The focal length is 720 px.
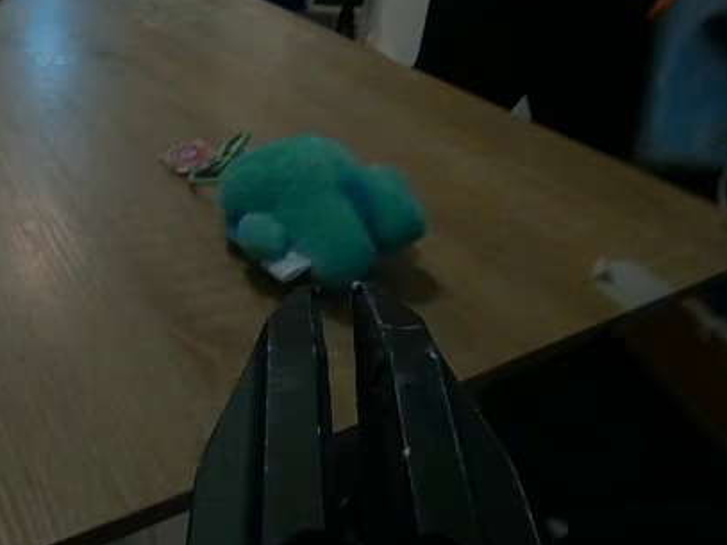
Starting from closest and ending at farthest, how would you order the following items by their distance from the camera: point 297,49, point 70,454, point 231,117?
1. point 70,454
2. point 231,117
3. point 297,49

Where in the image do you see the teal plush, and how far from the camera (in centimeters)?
[317,204], 31.6 centimeters

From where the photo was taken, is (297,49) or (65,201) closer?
(65,201)

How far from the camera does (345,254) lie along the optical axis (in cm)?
30.5

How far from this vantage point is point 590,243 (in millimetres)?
408

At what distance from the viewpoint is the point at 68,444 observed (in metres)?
0.223

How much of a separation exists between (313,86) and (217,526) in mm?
533

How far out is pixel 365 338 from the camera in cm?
9.8

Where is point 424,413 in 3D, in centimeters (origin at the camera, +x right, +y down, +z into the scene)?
(0.7, 1.5, 8.0)

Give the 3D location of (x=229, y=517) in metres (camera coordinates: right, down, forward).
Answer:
(-0.013, 0.023, 0.070)

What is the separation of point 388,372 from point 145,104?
441mm

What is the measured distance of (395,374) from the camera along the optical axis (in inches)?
3.32

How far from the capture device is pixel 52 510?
0.666 ft

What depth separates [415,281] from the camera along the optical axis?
34.1 centimetres

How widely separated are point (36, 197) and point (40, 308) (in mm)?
97

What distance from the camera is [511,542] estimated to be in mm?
70

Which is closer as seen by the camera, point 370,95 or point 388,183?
point 388,183

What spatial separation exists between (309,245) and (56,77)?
305mm
